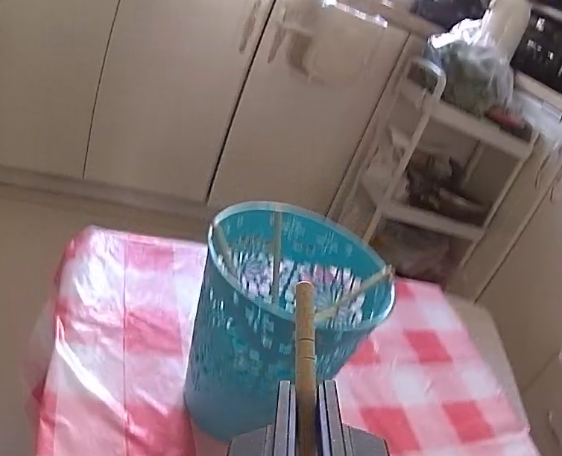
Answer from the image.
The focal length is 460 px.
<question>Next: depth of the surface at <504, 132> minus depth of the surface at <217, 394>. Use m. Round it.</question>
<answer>0.73 metres.</answer>
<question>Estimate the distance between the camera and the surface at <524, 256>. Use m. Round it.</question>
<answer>The depth is 1.08 metres.</answer>
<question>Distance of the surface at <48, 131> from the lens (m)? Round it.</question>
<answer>The surface at <48, 131> sits about 1.13 metres away.</answer>
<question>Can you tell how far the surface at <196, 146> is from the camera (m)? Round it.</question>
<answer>Approximately 1.23 metres.</answer>
